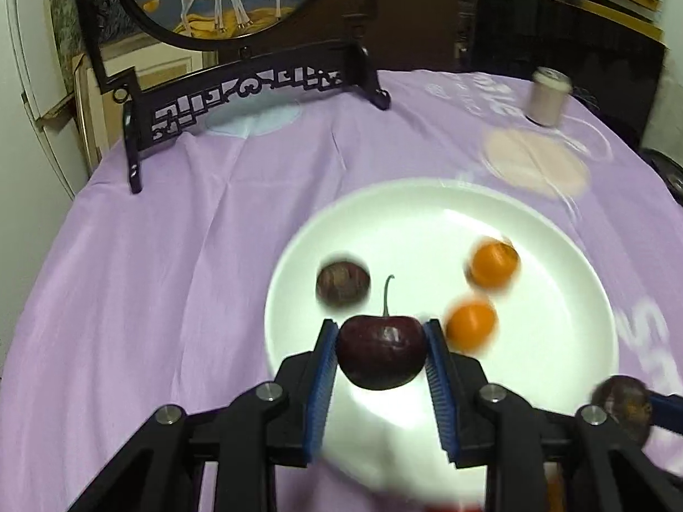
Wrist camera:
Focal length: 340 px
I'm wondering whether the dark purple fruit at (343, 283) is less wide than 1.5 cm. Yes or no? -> No.
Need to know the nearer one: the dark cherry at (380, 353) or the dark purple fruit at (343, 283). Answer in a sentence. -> In the comparison between the dark cherry at (380, 353) and the dark purple fruit at (343, 283), the closer to the camera is the dark cherry.
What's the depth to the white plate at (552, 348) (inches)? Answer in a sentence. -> The distance between the lens and the white plate at (552, 348) is 9.0 in.
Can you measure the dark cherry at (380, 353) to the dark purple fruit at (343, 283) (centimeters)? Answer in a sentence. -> The dark purple fruit at (343, 283) lies at a distance from the dark cherry at (380, 353) of about 13.4 cm.
